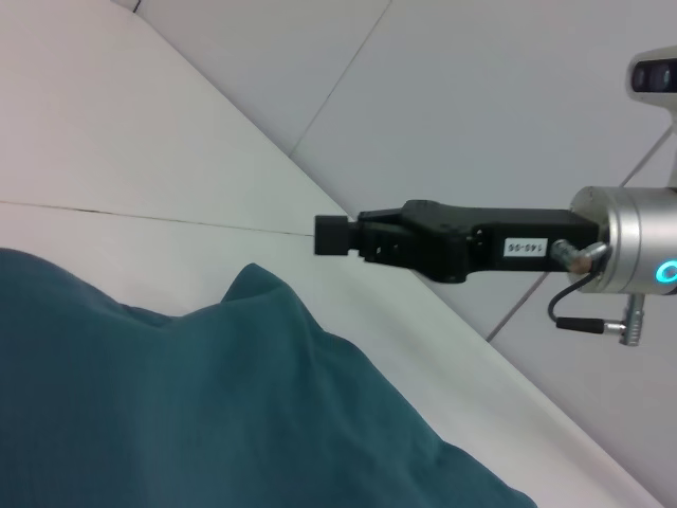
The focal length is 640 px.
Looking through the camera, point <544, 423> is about 66.4cm away.
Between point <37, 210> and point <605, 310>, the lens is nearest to point <37, 210>.
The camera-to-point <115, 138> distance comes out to 58.4cm.
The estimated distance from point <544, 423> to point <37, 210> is 51.7cm.
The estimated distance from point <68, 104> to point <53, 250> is 25.1cm.
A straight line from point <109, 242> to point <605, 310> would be 55.1cm long.
